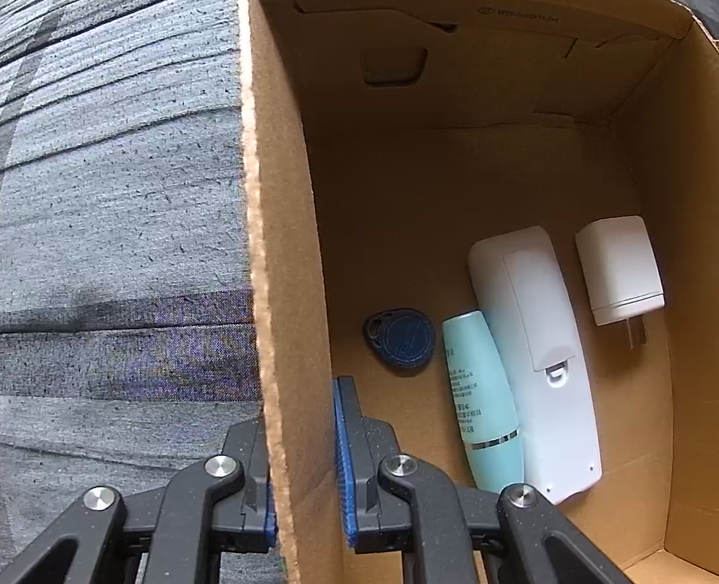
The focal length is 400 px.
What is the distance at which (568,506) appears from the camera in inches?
6.71

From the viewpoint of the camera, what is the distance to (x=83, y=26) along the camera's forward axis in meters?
0.218

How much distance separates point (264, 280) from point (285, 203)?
0.027 m

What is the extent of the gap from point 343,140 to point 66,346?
19.1cm

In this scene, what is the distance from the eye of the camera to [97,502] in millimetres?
57

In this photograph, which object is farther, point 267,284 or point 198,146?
point 198,146

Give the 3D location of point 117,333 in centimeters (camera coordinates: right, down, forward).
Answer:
(-12.5, 2.2, 17.8)

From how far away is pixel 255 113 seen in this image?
0.268 feet

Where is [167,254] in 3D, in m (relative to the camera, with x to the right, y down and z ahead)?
(-0.098, -0.020, 0.187)

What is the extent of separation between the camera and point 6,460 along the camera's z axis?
0.156 m

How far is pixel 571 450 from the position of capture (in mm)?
161

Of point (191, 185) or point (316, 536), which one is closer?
point (316, 536)

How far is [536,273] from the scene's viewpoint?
0.171 m

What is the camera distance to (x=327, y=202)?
19.0cm

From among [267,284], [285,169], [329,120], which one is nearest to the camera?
[267,284]

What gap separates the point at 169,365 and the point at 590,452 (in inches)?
8.42

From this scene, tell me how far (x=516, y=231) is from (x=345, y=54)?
0.112 m

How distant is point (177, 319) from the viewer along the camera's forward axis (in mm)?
181

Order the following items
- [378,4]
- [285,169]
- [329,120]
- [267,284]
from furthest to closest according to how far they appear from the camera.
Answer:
[329,120] → [378,4] → [285,169] → [267,284]

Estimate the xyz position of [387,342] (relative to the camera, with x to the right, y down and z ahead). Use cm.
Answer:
(1.3, 2.3, 17.9)

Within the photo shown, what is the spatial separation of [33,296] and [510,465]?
0.270 meters

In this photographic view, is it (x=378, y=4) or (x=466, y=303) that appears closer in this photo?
(x=378, y=4)

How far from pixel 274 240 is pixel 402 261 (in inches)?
4.46
